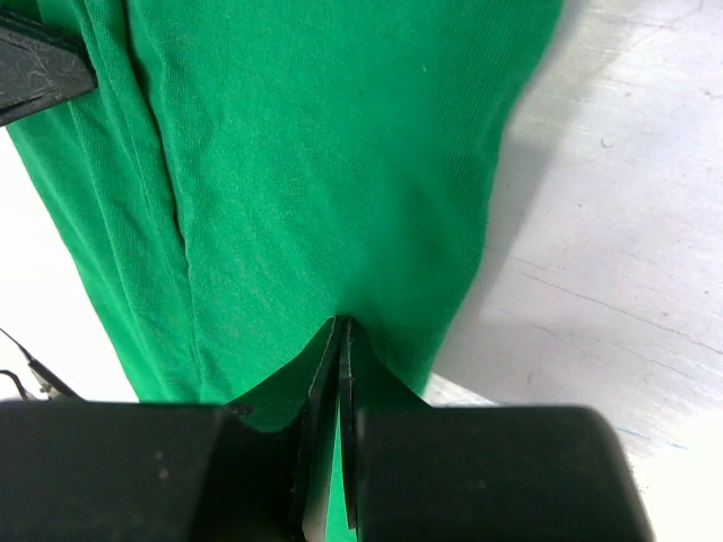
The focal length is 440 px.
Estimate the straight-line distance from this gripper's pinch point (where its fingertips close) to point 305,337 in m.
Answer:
0.02

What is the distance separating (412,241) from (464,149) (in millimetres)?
28

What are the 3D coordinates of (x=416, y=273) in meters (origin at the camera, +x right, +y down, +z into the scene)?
(0.014, -0.001, 0.117)

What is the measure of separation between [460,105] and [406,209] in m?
0.03

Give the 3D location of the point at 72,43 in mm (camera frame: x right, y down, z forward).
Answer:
(-97, -79, 147)

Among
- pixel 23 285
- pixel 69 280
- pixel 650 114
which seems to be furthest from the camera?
pixel 23 285

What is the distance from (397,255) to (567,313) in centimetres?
4.4

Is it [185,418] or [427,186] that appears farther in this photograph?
[427,186]

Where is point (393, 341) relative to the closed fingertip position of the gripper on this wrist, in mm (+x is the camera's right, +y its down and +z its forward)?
(16, 3, -17)

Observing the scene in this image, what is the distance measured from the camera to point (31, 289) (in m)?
0.39

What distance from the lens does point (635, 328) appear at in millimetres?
95

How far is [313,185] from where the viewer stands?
12.4cm

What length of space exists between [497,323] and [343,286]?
4.7 centimetres

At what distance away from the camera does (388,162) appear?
107 millimetres

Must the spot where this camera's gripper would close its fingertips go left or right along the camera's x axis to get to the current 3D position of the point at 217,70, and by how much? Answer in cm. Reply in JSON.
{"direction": "left", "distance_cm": 3.5}

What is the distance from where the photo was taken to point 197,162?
0.482 ft

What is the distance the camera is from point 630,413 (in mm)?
107

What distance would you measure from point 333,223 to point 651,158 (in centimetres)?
7.7

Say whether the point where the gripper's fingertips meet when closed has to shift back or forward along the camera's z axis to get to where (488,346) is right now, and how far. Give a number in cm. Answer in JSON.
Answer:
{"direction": "back", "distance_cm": 2.8}

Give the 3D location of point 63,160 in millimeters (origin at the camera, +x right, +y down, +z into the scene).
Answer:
(-133, -52, 195)

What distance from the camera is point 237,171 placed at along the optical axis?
0.456ft

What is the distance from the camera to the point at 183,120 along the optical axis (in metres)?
0.14

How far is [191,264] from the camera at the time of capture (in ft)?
0.58

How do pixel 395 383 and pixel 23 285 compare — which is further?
pixel 23 285

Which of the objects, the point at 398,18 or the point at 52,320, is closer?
the point at 398,18

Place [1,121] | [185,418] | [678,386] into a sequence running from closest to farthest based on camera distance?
[185,418] < [678,386] < [1,121]
